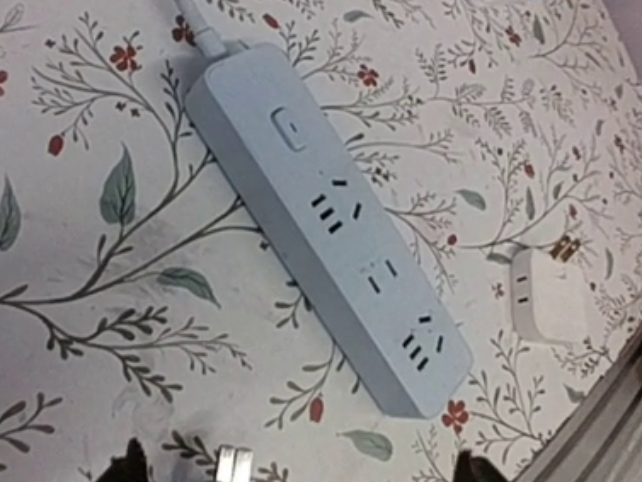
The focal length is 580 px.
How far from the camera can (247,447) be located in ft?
0.708

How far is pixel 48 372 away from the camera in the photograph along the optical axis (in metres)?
0.179

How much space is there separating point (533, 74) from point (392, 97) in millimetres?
171

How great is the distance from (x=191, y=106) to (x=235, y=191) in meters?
0.040

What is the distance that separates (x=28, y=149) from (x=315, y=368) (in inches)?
5.70

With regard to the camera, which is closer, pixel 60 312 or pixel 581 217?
pixel 60 312

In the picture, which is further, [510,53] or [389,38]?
[510,53]

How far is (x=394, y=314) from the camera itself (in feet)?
0.781

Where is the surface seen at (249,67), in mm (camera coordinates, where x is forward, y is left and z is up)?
(222, 28, 69)

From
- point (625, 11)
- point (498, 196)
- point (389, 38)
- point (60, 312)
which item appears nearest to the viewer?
point (60, 312)

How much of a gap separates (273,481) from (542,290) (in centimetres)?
19.5

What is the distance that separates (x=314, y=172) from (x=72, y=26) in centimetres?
11.7

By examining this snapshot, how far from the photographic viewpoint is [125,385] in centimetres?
19.4

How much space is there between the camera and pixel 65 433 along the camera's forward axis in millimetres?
178

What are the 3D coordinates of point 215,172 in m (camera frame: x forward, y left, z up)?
(0.236, 0.044, 0.028)

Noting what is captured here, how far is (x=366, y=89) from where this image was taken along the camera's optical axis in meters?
0.301

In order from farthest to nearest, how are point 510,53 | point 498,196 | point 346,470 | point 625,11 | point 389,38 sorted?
point 625,11
point 510,53
point 498,196
point 389,38
point 346,470

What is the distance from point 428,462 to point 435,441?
0.011 metres

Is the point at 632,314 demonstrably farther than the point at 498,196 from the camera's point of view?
Yes

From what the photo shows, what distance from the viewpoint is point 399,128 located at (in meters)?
0.308

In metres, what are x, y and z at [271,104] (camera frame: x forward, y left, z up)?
(0.225, 0.020, 0.054)

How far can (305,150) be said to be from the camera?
0.230 metres

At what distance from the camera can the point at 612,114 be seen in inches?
19.41
